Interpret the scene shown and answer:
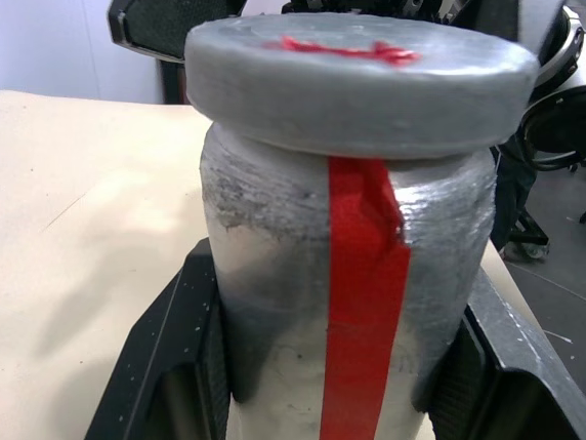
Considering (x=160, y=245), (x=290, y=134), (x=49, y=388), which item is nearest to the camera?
(x=290, y=134)

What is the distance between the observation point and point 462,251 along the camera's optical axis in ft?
0.185

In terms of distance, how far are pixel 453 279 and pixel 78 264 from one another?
283mm

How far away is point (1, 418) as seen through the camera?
0.183 m

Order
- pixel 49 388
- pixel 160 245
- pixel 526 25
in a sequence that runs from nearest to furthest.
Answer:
pixel 526 25 → pixel 49 388 → pixel 160 245

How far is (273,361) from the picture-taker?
63 mm

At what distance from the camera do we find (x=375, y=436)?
70 millimetres

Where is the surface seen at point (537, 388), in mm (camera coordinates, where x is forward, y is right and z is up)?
(55, 34, -23)

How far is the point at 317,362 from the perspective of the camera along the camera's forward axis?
61 mm

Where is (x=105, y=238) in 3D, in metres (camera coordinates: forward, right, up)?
(0.309, -0.145, -0.014)

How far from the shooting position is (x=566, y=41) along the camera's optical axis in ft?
0.749

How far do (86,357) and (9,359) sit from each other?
3.9 centimetres

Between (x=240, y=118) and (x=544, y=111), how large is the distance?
26.5cm

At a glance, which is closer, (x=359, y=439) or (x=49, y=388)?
(x=359, y=439)

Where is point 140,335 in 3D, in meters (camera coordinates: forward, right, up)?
(0.062, -0.023, -0.018)

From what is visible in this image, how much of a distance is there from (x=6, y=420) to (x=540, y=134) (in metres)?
0.337

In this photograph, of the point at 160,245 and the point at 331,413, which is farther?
the point at 160,245

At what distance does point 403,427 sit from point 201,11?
95mm

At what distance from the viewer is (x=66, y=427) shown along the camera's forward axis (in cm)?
18.3

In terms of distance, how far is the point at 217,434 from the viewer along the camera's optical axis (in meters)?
0.068

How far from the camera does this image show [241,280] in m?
0.060

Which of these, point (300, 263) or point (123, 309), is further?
point (123, 309)

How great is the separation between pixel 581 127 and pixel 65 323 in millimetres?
335
